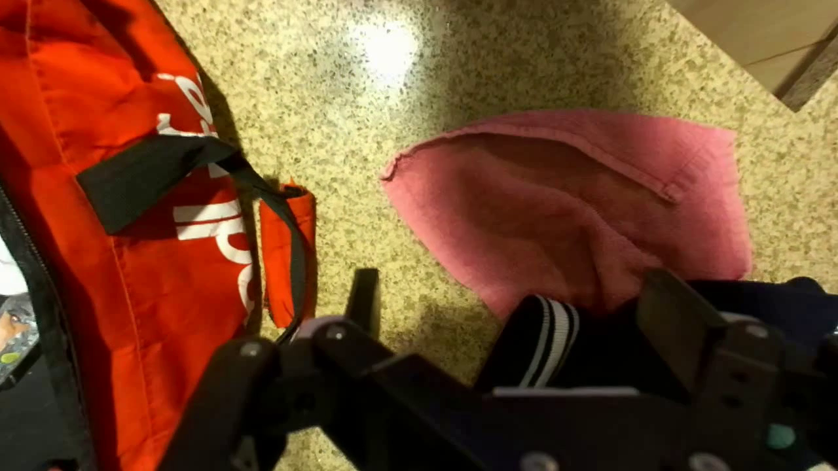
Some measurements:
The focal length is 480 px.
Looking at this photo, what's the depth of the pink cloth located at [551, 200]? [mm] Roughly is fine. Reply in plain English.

The pink cloth located at [551, 200] has a depth from the camera of 355 millimetres.

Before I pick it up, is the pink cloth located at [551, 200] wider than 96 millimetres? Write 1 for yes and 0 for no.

1

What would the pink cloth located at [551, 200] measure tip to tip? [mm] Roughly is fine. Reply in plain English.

The estimate for the length of the pink cloth located at [551, 200] is 244 millimetres.

